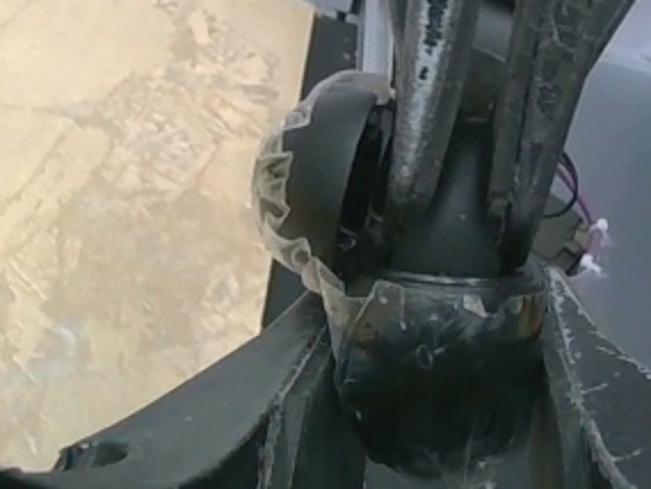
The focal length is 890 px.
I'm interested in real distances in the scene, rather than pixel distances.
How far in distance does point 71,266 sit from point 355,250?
348 mm

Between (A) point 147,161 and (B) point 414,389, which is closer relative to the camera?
(B) point 414,389

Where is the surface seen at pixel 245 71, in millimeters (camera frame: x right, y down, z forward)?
(-51, -113, 590)

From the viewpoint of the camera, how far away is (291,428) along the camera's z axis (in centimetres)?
8.6

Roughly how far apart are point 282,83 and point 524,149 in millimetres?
504

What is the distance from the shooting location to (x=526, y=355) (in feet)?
0.320

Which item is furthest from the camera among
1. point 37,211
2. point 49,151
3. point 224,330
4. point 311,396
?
point 49,151

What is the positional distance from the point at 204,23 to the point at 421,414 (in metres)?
0.562

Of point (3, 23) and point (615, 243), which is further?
point (3, 23)

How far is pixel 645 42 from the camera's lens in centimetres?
74.0

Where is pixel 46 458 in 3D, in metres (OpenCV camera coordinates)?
(-0.098, 0.076, 0.358)

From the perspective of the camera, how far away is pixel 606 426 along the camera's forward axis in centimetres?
8.0

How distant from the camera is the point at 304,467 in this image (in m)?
0.088

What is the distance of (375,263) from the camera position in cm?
9.9

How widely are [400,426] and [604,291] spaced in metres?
0.418

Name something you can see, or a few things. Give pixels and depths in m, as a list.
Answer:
- round black charging case (439, 375): 0.096 m

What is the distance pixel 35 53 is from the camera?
55.0 cm

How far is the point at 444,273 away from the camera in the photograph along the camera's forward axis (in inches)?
3.77
